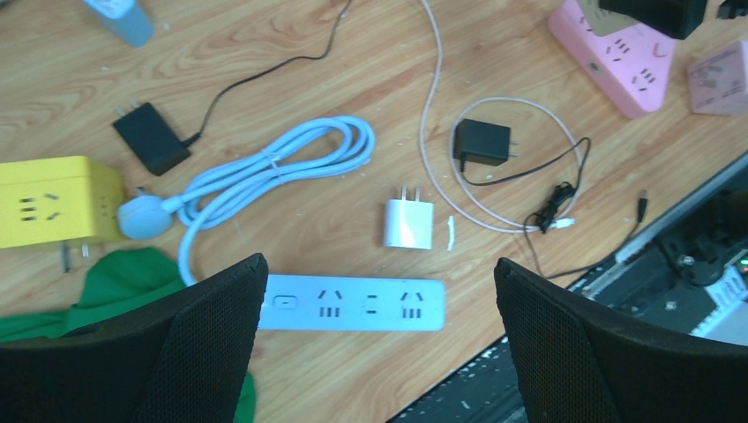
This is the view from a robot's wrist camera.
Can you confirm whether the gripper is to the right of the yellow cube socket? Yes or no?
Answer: yes
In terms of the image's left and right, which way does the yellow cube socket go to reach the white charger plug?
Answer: right
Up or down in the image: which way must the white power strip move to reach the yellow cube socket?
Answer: up
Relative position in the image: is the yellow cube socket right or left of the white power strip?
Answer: left
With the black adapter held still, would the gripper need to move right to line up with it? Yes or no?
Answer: yes
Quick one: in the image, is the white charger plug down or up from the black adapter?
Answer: down
